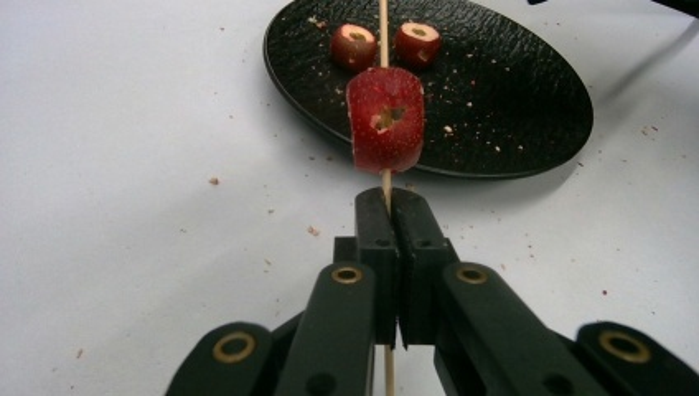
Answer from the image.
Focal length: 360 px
Q1. From this photo, how wide is the small whole red fruit at pixel (353, 42), in inches?
A1. 1 inch

Q2. How far is the small whole red fruit at pixel (353, 42) from where the picture was taken?
(1) 40 inches (2) 4 inches (3) 9 inches (4) 19 inches
A2. 3

Q3. Work out how far the dark round plate is from the camera's viewpoint.
(1) 9 inches (2) 41 inches (3) 25 inches (4) 15 inches
A3. 1

